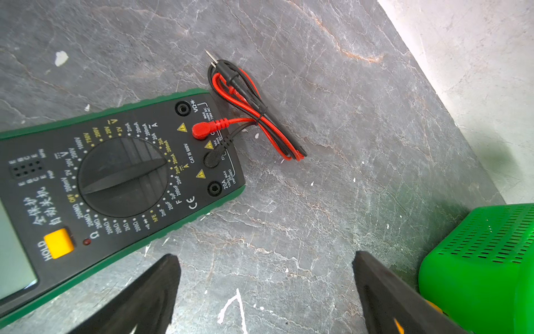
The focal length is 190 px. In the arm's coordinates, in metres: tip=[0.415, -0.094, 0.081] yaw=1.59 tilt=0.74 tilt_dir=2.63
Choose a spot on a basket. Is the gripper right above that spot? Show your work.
Basket: at (477, 270)
Going straight down, the gripper lands at: (233, 236)
Offset right in the image ≈ 0.227 m
Offset up in the image ≈ -0.039 m
Image right, in the arm's axes = (cos(yaw), sin(yaw)) = (cos(1.59), sin(1.59)) = (-0.019, 1.000)
Image up, in the arm's axes = (-sin(yaw), cos(yaw)) = (-1.000, -0.019)
Move = offset right · image right + offset up · image up = 0.227 · (-0.019, 1.000) + (-0.039) · (-1.000, -0.019) = (0.035, 0.228) m
New position = tip + move = (0.415, -0.094) + (0.035, 0.228) = (0.450, 0.134) m
Distance to move = √(0.035² + 0.228²) = 0.231 m
Lined up (within 0.02 m)? 0.231 ≥ 0.02, so no
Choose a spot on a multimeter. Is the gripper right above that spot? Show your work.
Multimeter: at (106, 179)
Going straight down, the gripper lands at: (233, 236)
Offset right in the image ≈ -0.080 m
Offset up in the image ≈ 0.043 m
Image right, in the arm's axes = (cos(yaw), sin(yaw)) = (cos(1.59), sin(1.59)) = (-0.019, 1.000)
Image up, in the arm's axes = (-sin(yaw), cos(yaw)) = (-1.000, -0.019)
Move = offset right · image right + offset up · image up = -0.080 · (-0.019, 1.000) + 0.043 · (-1.000, -0.019) = (-0.041, -0.081) m
New position = tip + move = (0.415, -0.094) + (-0.041, -0.081) = (0.374, -0.175) m
Distance to move = √((-0.041)² + (-0.081)²) = 0.091 m
Lined up (within 0.02 m)? 0.091 ≥ 0.02, so no
